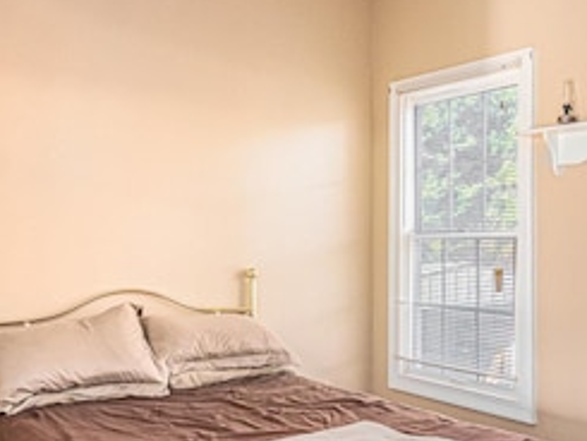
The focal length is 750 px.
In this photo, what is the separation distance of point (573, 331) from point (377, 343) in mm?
1331

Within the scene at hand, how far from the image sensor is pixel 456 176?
3.94 metres

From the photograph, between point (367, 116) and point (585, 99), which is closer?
point (585, 99)

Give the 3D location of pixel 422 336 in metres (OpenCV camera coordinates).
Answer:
(0.73, 0.64, 4.10)

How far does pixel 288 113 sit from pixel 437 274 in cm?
119

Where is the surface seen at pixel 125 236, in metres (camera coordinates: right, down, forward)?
(-0.77, 0.07, 3.54)

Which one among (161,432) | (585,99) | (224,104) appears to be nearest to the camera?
(161,432)

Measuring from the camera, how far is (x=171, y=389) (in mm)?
3165

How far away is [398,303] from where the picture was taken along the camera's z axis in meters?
4.20

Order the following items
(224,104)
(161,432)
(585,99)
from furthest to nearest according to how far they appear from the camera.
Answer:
1. (224,104)
2. (585,99)
3. (161,432)

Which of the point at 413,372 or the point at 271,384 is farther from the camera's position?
the point at 413,372

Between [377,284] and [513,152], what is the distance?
1169 millimetres

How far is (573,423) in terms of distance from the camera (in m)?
3.24

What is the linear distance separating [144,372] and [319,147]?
1704 millimetres

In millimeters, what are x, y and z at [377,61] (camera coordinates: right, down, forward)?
(503, -932, 4370)

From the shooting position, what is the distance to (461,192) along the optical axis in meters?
3.91

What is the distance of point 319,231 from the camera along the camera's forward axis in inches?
164

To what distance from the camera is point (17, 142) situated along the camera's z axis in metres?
3.27

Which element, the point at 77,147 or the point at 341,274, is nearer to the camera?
the point at 77,147

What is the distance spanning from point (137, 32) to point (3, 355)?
1.60 m

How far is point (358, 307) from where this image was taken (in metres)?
4.32

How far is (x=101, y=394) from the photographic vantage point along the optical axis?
2932 millimetres

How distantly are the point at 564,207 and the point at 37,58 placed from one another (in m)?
2.41
